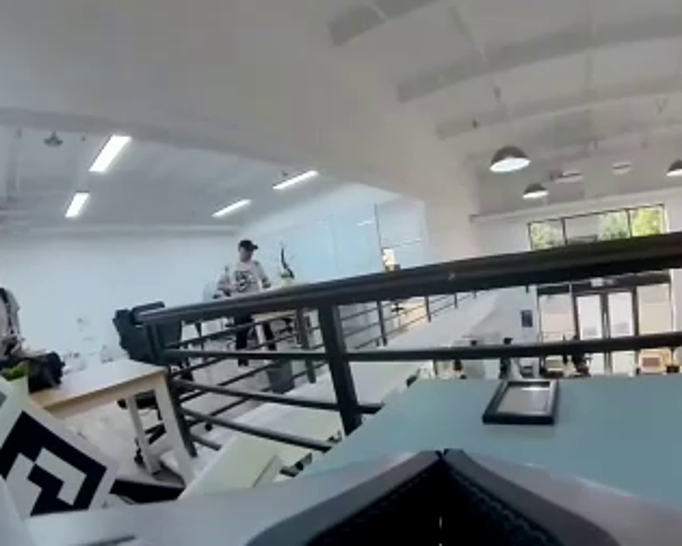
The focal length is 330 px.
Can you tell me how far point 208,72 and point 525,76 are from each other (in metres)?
3.842

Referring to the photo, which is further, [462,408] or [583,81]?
[583,81]

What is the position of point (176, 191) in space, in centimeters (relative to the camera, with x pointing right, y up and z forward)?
(-306.4, 147.0, 606.3)

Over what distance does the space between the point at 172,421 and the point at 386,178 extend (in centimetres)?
386.1

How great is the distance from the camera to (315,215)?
5776 mm

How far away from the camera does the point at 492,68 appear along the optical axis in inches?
138.22

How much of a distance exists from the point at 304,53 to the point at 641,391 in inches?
153.06

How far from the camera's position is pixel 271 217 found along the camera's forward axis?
20.122 feet

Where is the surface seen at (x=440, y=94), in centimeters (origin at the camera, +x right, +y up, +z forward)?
(130.0, 261.9, 427.8)

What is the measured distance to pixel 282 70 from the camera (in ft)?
9.929

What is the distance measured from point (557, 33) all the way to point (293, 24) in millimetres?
2975

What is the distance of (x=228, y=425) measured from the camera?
152.3 centimetres

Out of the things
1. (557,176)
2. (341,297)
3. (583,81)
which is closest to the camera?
(341,297)

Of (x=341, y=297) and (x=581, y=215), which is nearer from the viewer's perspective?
(x=341, y=297)

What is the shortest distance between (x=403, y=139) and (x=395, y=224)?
1.386 m

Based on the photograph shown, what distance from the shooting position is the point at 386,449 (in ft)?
1.464

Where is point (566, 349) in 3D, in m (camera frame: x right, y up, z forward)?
(0.493, -0.174, 0.596)

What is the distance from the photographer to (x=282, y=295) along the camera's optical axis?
1.128 metres

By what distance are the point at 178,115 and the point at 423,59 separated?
3.006 metres

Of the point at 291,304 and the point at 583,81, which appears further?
the point at 583,81

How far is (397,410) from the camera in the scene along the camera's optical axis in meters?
0.576

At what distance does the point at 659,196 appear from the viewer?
395.8cm

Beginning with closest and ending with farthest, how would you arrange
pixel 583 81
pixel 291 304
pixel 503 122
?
pixel 291 304, pixel 583 81, pixel 503 122
